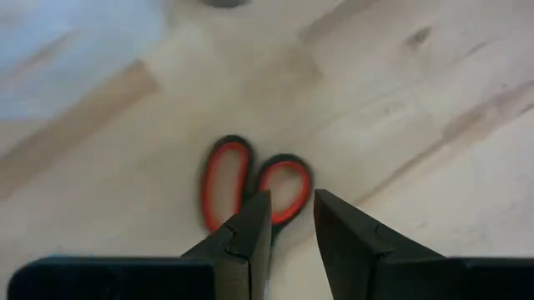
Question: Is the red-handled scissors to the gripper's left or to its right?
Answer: left

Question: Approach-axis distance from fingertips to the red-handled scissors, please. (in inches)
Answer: 2.9 inches

